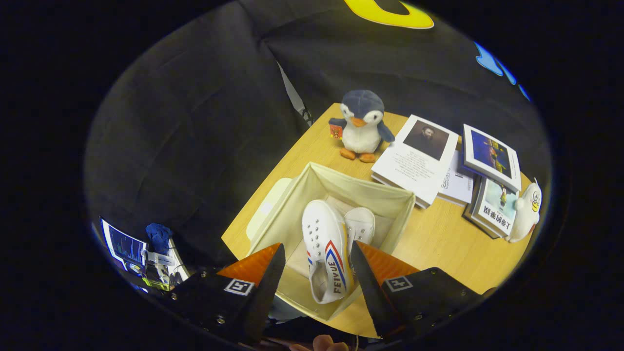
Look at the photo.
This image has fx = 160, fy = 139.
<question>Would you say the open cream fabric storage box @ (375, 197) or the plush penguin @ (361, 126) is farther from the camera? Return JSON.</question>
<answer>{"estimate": "plush penguin"}</answer>
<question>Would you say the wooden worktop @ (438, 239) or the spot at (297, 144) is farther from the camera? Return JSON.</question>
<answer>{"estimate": "spot at (297, 144)"}</answer>
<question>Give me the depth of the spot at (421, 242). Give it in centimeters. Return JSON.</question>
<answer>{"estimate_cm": 29.8}</answer>
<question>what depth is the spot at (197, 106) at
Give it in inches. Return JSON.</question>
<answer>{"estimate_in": 20.5}</answer>
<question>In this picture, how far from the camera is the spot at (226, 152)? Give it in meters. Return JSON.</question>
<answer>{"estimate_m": 0.779}</answer>
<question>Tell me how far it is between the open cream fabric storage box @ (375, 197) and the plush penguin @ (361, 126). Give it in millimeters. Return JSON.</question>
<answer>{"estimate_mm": 194}</answer>
